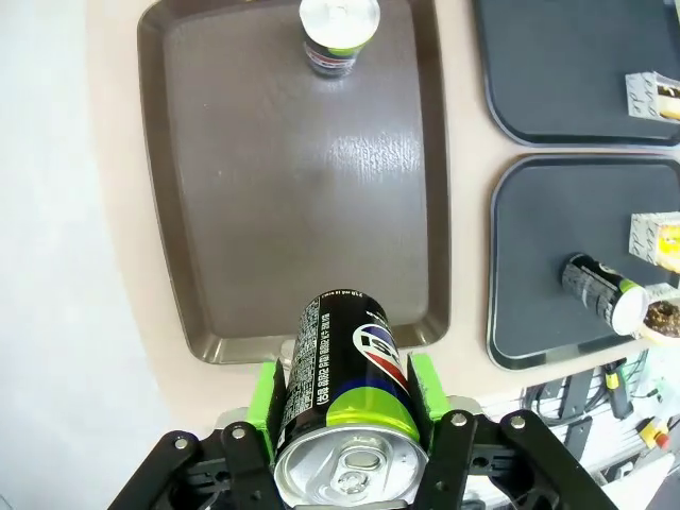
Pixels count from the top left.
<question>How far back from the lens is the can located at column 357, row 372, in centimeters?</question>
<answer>It's about 13.9 centimeters away.</answer>
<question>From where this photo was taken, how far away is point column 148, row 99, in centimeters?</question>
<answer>Roughly 32.0 centimeters.</answer>
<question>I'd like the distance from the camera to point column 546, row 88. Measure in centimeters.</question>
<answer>Somewhere near 34.4 centimeters.</answer>
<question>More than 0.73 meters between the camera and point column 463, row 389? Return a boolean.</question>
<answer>false</answer>
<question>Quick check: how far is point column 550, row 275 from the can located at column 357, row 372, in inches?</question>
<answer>About 14.4 inches, straight-line.</answer>
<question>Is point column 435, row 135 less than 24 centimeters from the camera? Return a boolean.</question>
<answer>false</answer>
